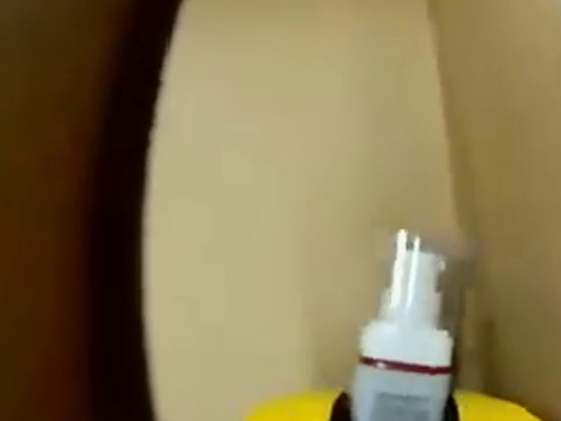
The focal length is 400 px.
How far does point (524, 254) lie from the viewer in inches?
3.50

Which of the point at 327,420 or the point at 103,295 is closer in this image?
the point at 327,420

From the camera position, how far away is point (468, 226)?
0.425ft

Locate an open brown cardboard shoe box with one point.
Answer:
(23, 244)

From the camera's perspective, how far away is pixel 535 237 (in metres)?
0.08

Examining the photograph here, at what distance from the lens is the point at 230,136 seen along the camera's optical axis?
15.8cm

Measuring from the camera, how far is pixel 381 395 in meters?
0.10

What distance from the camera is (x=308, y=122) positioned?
15.6 cm

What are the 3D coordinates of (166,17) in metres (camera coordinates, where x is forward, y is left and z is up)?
(0.179, 0.064, 0.095)

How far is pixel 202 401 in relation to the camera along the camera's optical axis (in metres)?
0.14

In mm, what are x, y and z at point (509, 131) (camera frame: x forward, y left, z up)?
(94, -62, 23)

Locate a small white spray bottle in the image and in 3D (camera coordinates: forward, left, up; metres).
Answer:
(399, 403), at (0.096, -0.030, -0.054)

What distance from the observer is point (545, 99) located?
7.3cm

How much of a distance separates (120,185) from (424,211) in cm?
12.5

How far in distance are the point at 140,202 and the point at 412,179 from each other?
11.0 cm

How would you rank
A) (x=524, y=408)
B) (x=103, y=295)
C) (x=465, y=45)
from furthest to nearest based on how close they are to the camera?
(x=103, y=295)
(x=465, y=45)
(x=524, y=408)

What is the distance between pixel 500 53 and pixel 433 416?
10.7cm

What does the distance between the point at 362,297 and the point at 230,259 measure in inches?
1.99
